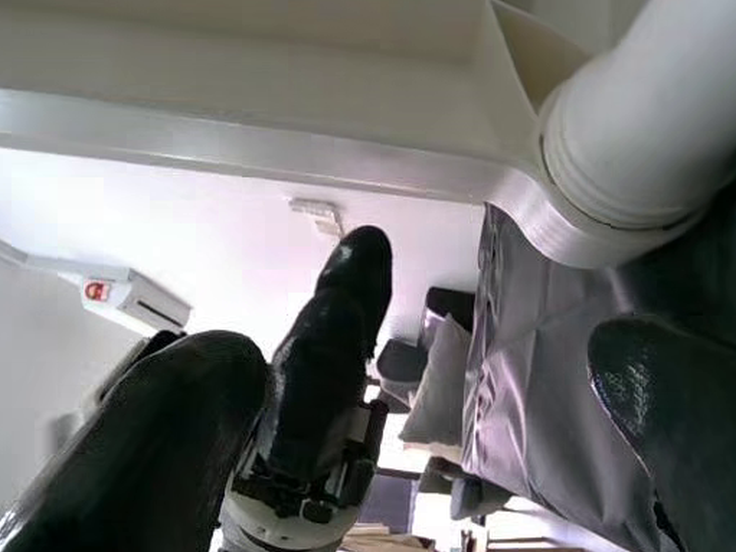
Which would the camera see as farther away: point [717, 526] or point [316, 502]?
Point [316, 502] is further away.
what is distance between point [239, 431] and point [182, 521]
Just about 2.1cm.
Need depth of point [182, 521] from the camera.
That's 6.8cm.
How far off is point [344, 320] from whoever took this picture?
Depth: 20.2cm.
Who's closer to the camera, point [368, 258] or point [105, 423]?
That's point [105, 423].
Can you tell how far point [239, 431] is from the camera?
8.8cm or so.
